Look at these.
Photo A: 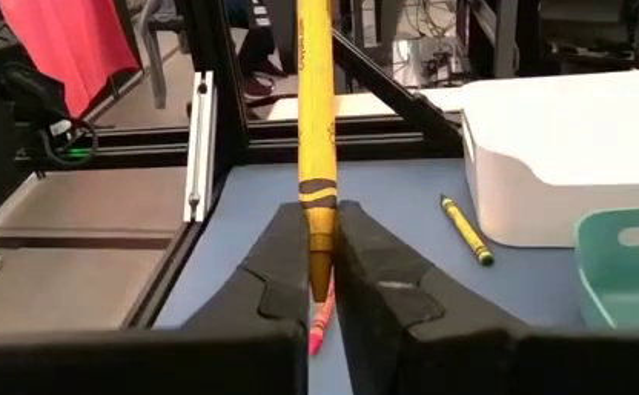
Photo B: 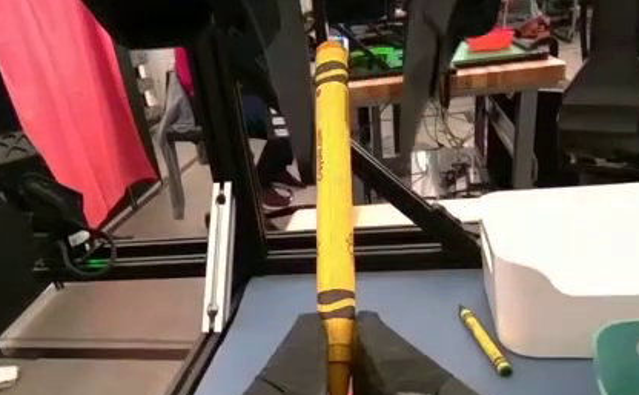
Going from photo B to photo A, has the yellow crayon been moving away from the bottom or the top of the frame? the bottom
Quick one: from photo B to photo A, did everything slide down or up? up
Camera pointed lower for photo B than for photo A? no
